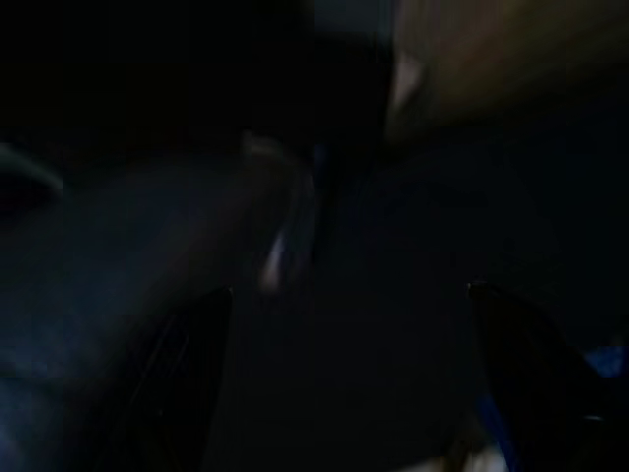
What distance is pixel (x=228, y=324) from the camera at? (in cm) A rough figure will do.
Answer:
11
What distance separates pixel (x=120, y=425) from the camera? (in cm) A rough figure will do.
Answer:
6
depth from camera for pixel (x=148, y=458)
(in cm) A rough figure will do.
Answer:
7
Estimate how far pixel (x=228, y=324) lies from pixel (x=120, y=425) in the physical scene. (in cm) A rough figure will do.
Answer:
4
